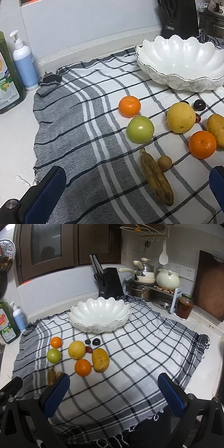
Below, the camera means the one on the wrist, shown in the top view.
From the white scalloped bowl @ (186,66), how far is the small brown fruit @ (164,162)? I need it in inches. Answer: 14.0 inches
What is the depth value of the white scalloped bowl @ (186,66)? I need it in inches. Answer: 20.3 inches
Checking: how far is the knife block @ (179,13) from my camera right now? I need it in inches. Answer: 21.7 inches
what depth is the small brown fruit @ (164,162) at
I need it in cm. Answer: 26.8 centimeters
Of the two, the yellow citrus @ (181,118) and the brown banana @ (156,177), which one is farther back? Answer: the yellow citrus
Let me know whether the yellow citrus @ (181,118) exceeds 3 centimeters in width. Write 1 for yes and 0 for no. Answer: 1
